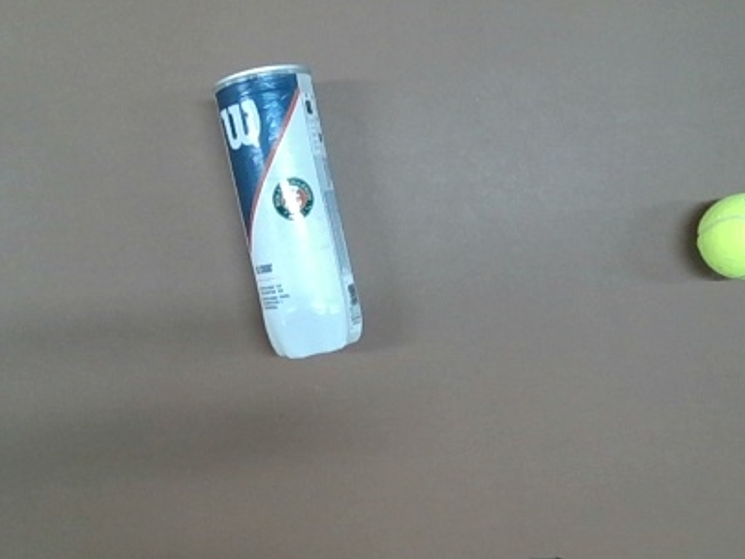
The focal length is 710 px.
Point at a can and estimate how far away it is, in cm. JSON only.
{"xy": [267, 109], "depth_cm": 50.0}
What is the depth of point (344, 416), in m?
0.60
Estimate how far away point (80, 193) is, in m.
0.58
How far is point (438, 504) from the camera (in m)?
0.61
